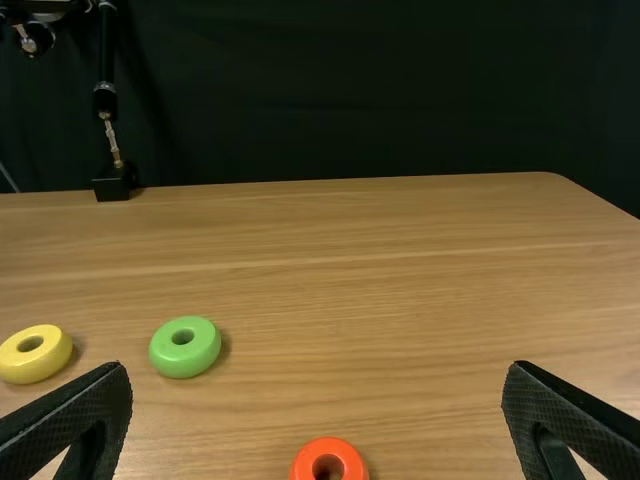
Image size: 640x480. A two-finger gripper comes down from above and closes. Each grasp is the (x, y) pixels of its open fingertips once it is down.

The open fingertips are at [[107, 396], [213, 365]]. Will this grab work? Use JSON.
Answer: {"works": false, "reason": "finger_hits_object"}

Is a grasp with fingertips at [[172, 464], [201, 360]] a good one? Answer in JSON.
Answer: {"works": false, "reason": "finger_hits_object"}

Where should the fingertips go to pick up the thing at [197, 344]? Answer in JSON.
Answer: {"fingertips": [[138, 368], [233, 338]]}

